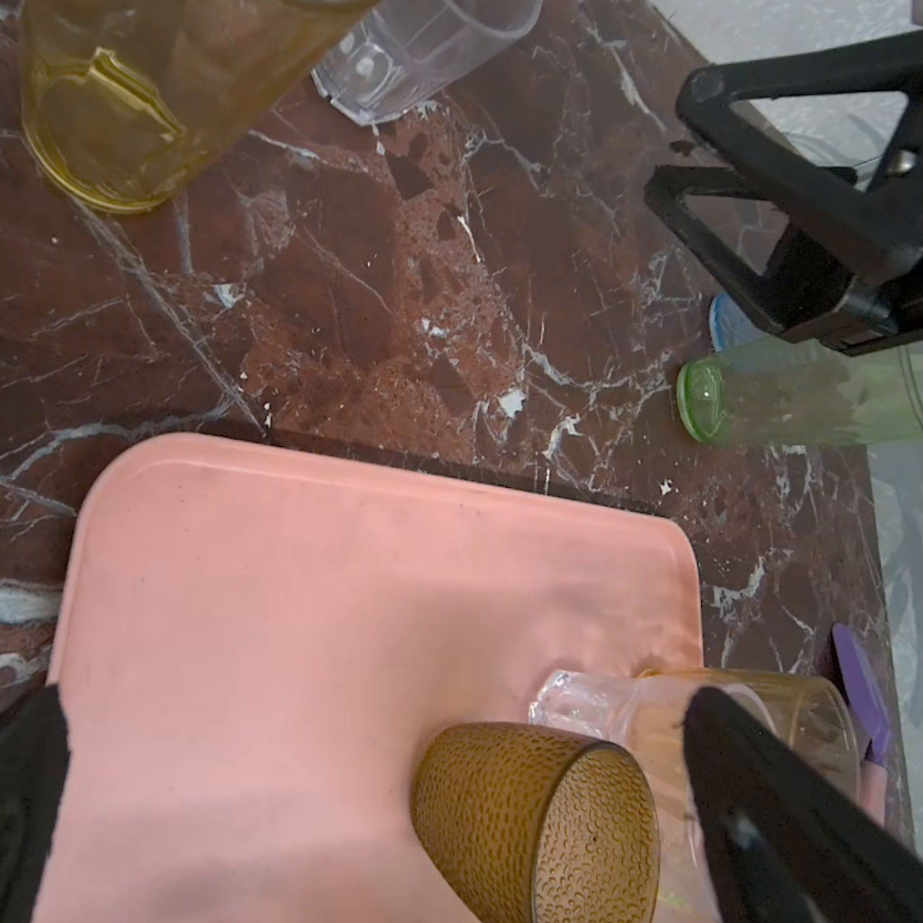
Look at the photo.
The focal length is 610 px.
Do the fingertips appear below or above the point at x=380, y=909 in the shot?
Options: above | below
above
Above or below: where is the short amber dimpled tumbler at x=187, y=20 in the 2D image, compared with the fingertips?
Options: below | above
above
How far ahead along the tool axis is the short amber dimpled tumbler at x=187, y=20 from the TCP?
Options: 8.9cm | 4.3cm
8.9cm
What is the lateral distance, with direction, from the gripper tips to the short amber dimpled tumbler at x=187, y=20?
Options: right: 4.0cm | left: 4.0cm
left: 4.0cm
